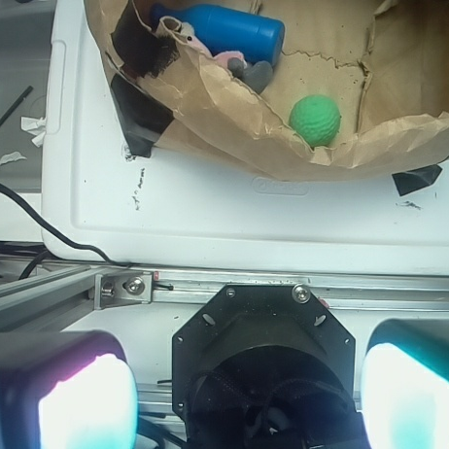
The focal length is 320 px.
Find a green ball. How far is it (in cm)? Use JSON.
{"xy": [314, 117], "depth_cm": 26.8}
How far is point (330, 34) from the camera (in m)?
0.282
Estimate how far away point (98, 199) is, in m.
0.275
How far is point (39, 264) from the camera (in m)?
0.283
